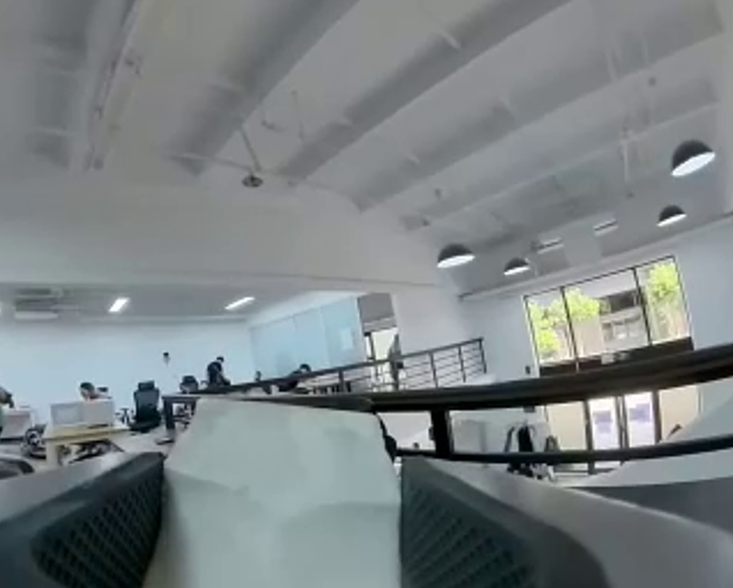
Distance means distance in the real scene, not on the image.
range the spot at pixel (132, 44) to the spot at pixel (150, 151): 1.82 m
far object the spot at pixel (150, 151) vs the spot at pixel (545, 395): The spot at pixel (150, 151)
the spot at pixel (111, 104) ↔ the spot at pixel (572, 294) distance: 7.96 m
the spot at pixel (572, 294) z distance from camera: 6.87 m
front-most of the spot at pixel (448, 109), the spot at pixel (132, 44): The spot at pixel (132, 44)
